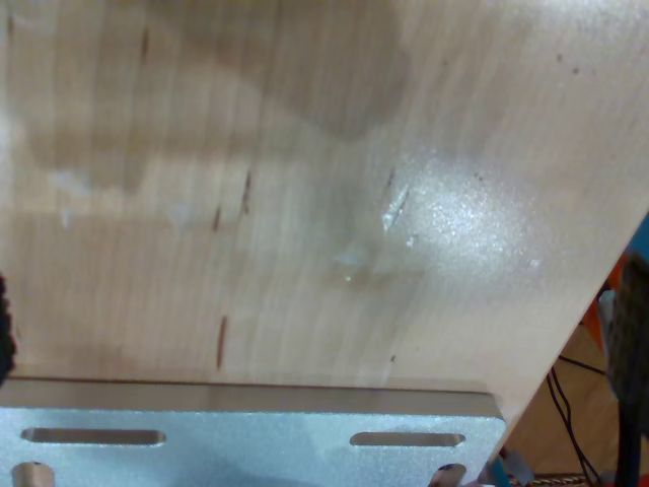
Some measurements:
- Point (68, 429) farther than point (8, 64) by?
(1) 1.7 centimetres
(2) 3.7 centimetres
(3) 8.1 centimetres
- 2
- Give me the depth of point (232, 274).
(1) 26.7 centimetres
(2) 17.7 centimetres
(3) 11.7 centimetres
- 3
- What is the depth value of point (113, 467)?
(1) 28.0 centimetres
(2) 13.3 centimetres
- 2
- How far from the camera would you say point (330, 97) is?
(1) 9.9 centimetres
(2) 15.2 centimetres
- 1
- Please give distance of point (68, 429) from point (413, 21).
(1) 10.3 centimetres
(2) 6.1 centimetres
- 1
- Tell me how far into the scene point (413, 21) sits, measured from the camera.
(1) 9.4 centimetres
(2) 15.6 centimetres
- 1
- how far away is point (8, 64) from point (113, 467)
(1) 18.3 centimetres
(2) 8.6 centimetres
- 2
- Checking: how far is point (521, 74) from my camera right now?
(1) 18.4 centimetres
(2) 10.2 centimetres
- 2
